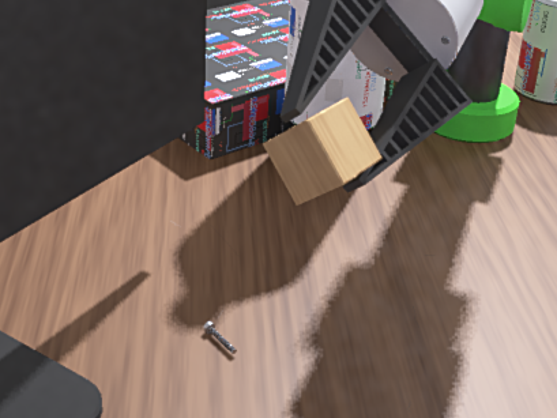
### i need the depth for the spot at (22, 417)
Estimated at 53 cm.

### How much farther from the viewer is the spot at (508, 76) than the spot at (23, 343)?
About 44 cm.

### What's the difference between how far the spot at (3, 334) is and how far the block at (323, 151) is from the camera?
About 16 cm.

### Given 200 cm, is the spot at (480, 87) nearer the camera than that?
yes

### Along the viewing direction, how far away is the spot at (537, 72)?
I'd estimate 96 cm.

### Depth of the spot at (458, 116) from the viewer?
It's roughly 87 cm from the lens.

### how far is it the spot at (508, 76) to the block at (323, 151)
Somewhere around 65 cm.

